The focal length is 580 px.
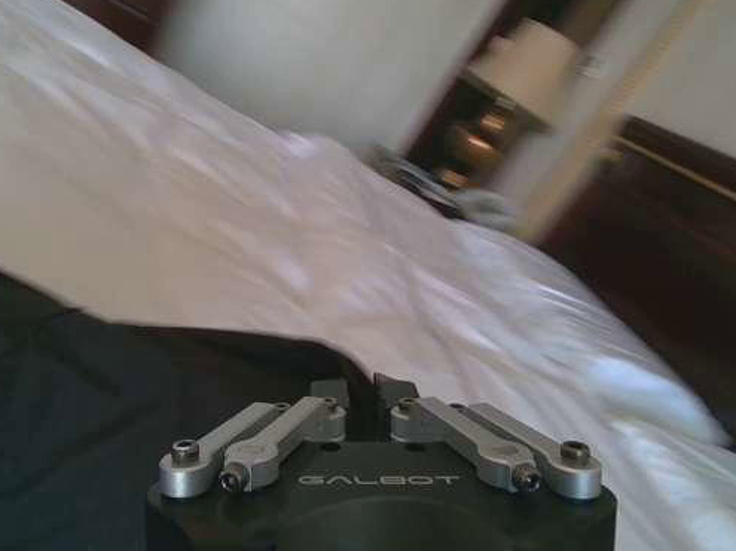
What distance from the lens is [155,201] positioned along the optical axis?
796mm

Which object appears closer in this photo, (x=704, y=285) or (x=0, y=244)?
(x=0, y=244)

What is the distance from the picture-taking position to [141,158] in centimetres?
90.1

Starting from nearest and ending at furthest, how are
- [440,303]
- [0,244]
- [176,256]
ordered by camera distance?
[0,244] < [176,256] < [440,303]

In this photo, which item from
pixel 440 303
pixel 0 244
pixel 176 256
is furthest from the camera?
pixel 440 303

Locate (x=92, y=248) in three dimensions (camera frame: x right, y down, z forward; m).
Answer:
(-0.303, -0.030, 0.621)

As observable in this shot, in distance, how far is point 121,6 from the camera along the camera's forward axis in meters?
2.656

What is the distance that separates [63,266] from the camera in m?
0.570

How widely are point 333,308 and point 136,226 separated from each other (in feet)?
0.938

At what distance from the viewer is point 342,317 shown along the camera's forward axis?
81.8 centimetres

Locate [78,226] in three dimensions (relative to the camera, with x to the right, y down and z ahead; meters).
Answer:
(-0.330, -0.056, 0.639)

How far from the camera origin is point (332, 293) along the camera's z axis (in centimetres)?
85.3

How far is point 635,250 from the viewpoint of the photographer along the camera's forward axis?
1.840 meters

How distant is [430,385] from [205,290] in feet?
0.929

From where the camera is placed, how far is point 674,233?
5.771ft

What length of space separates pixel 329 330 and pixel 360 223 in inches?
16.13

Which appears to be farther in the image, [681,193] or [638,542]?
[681,193]

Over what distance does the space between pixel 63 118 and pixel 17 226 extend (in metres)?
0.352

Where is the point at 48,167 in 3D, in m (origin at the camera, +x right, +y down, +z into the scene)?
(-0.408, -0.139, 0.711)

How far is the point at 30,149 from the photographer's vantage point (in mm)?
721

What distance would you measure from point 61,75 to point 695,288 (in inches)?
63.20

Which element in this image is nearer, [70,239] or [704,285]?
[70,239]
